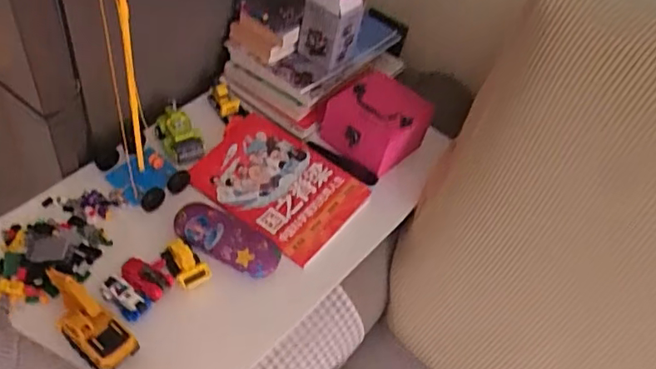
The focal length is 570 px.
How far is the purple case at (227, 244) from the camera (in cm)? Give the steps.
Edges: (176, 213), (278, 264)
Real span ≈ 15.7 cm
Apparent span = sqrt((278 - 176)^2 + (264 - 213)^2) = 114 px
Depth = focal length * real span / apparent span = 570 * 15.7 / 114 = 78.5 cm
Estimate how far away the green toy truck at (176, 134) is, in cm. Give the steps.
Edges: (161, 113), (195, 161)
Real span ≈ 9.1 cm
Apparent span = sqrt((195 - 161)^2 + (161 - 113)^2) = 59 px
Depth = focal length * real span / apparent span = 570 * 9.1 / 59 = 87.9 cm
